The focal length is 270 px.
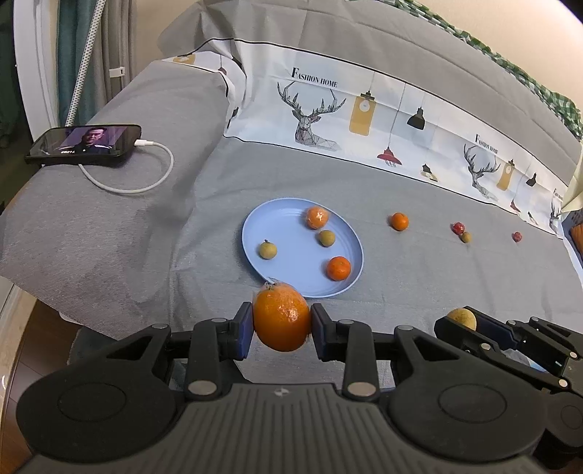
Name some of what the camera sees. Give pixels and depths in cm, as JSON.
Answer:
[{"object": "blue plate", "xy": [288, 226], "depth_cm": 46.2}, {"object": "phone", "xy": [84, 146], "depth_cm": 24.1}, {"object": "orange", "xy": [281, 316], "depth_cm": 13.1}, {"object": "bed", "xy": [419, 277], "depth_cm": 45.9}]

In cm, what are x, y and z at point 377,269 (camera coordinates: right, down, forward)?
(16.2, 4.6, 44.9)

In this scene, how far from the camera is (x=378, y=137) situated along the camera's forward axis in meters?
0.712

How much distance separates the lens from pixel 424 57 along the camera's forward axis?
556 mm

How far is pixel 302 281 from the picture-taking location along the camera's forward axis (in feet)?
1.311

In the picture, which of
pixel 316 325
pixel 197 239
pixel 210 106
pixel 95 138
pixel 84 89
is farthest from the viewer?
pixel 84 89

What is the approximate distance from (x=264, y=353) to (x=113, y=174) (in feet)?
0.923

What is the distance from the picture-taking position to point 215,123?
0.450m

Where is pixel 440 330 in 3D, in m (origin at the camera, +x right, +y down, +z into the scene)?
(0.113, 0.063, 0.166)

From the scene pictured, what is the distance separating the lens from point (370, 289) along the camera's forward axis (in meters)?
0.420

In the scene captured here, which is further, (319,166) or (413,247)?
(319,166)

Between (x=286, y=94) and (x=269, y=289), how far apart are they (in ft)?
2.175

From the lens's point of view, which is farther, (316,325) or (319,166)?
(319,166)

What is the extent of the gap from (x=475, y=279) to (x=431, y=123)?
0.477 m

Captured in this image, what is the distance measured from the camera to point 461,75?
56.6cm

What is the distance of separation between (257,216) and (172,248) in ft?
0.492

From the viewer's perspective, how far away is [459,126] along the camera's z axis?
0.663m

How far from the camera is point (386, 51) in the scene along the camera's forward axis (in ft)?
1.852
